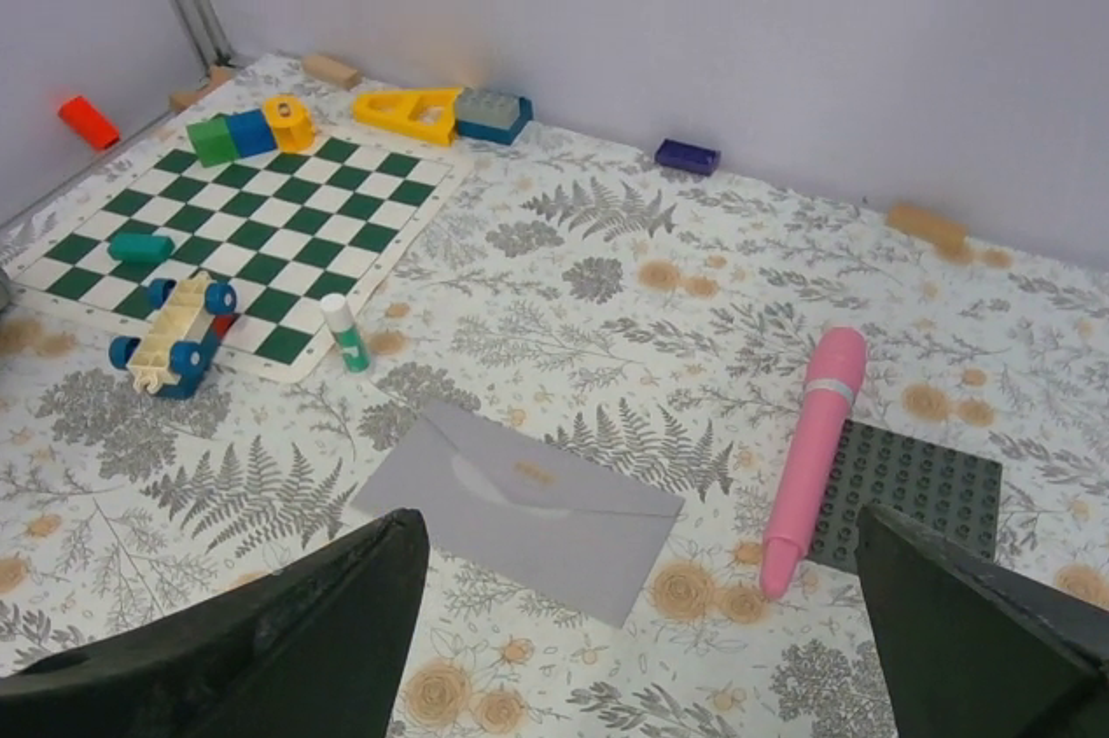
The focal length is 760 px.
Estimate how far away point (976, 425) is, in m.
0.61
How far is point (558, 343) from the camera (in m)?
0.65
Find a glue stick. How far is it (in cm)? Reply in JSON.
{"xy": [334, 305], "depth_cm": 59.0}
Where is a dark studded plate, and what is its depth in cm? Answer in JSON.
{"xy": [901, 473], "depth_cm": 56.9}
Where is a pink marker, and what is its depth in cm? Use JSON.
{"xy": [835, 368], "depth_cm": 58.8}
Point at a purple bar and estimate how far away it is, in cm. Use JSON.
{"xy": [681, 156], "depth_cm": 79.3}
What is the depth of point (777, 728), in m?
0.47
